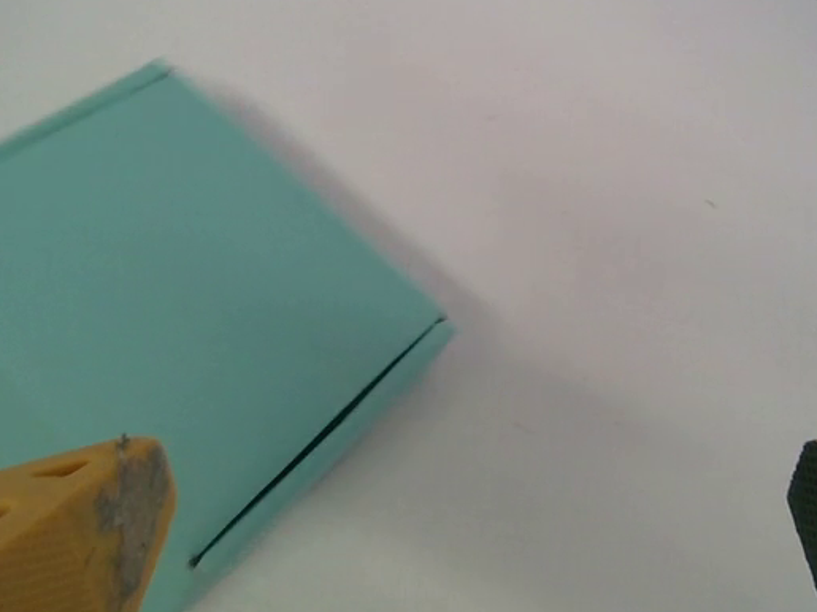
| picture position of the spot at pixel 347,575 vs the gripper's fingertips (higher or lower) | lower |
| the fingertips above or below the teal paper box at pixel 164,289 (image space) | below |
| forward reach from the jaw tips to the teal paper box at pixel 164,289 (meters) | 0.10 |
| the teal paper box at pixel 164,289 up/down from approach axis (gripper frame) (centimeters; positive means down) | 3 |
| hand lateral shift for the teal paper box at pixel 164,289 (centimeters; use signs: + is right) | -10 |
